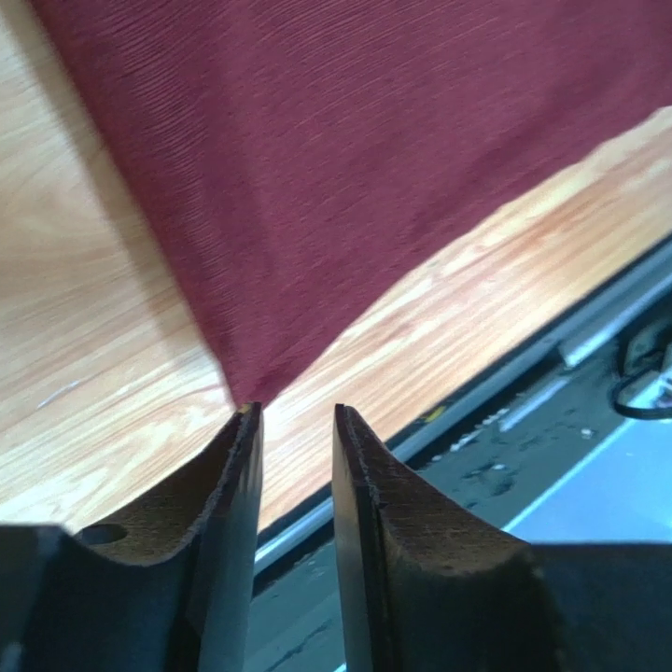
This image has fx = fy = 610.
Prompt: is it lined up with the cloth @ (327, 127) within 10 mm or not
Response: no

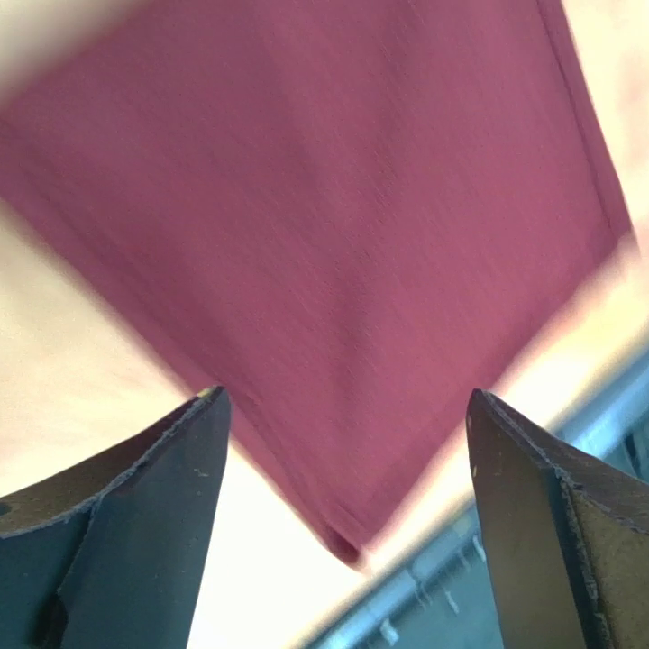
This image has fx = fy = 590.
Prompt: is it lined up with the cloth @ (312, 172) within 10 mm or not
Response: no

